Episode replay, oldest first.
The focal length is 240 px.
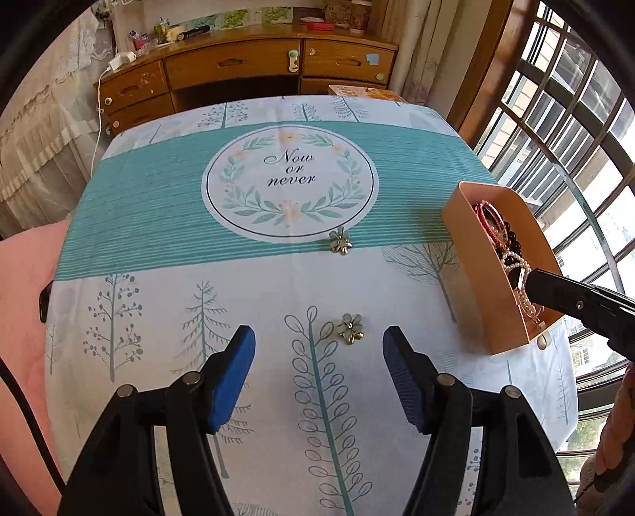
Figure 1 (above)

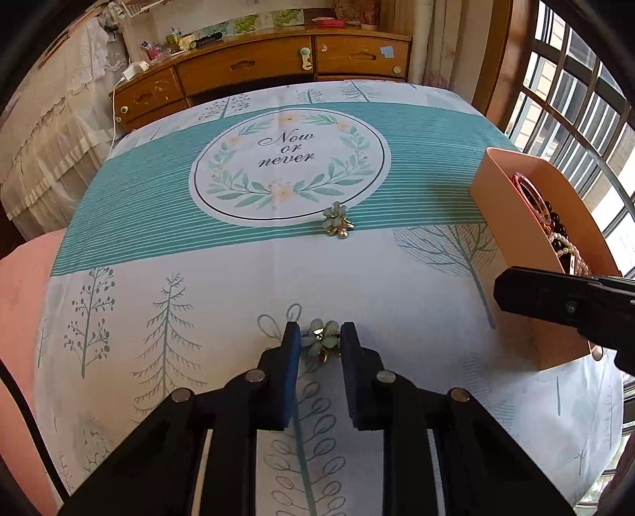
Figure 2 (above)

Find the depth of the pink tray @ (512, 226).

Around 0.136 m.

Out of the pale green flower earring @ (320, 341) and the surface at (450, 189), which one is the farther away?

Farther: the surface at (450, 189)

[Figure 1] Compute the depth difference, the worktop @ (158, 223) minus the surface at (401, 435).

The worktop @ (158, 223) is farther by 0.069 m.

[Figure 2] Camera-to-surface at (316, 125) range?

Looks like 0.244 m.

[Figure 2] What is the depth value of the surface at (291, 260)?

0.158 m.

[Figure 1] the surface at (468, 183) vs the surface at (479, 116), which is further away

The surface at (479, 116) is further.

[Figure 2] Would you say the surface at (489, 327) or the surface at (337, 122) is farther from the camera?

The surface at (337, 122) is deeper.

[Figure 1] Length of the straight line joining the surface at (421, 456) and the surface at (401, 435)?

My estimate is 0.029 m.

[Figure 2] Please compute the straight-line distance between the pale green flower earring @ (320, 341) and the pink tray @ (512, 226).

That's roughly 0.160 m.

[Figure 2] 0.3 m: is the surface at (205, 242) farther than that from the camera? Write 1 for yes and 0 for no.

0

